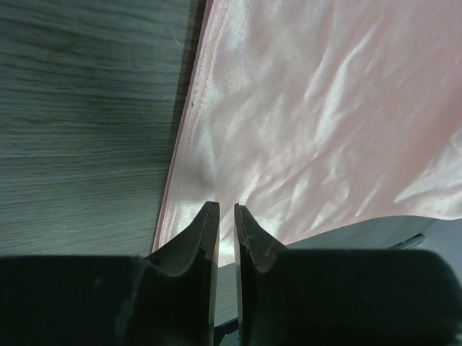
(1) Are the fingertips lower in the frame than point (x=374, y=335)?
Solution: No.
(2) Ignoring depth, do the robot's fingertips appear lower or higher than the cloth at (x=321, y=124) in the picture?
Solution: In the picture, the robot's fingertips appear lower than the cloth at (x=321, y=124).
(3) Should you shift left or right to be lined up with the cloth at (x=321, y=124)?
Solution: My answer: right.
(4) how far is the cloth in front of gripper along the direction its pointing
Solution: The cloth is 2.6 in ahead.
